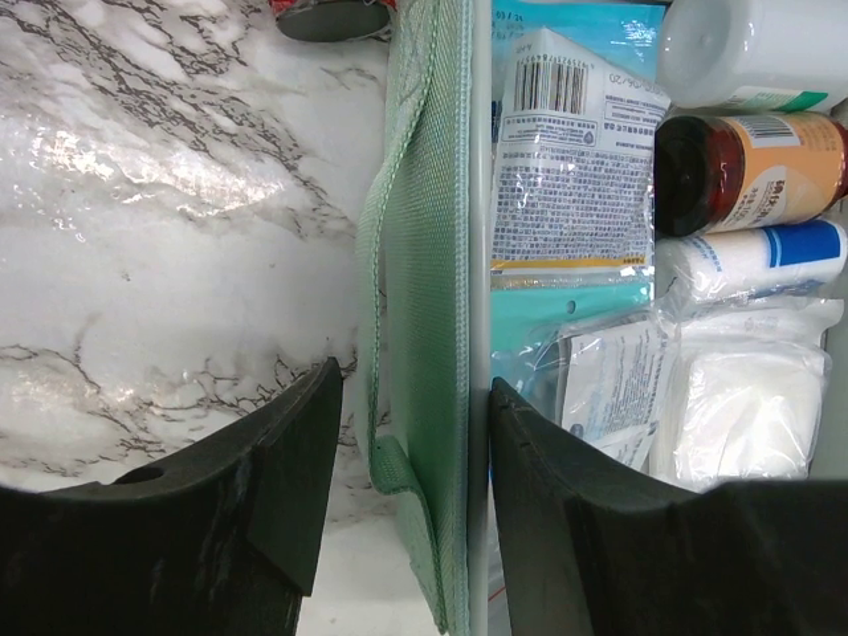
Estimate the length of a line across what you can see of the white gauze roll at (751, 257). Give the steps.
Real span ≈ 2.7 cm
Endpoints: (748, 231), (756, 295)
Span in pixels = √((756 − 748)² + (295 − 231)²) = 64 px
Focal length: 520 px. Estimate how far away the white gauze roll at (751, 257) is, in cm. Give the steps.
Distance = focal length × real span / span in pixels = 520 × 2.7 / 64 = 21.9 cm
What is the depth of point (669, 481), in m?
0.23
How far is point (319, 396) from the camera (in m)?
0.13
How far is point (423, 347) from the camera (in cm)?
14.5
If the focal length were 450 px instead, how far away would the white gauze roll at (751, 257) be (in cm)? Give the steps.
Distance = focal length × real span / span in pixels = 450 × 2.7 / 64 = 19.0 cm
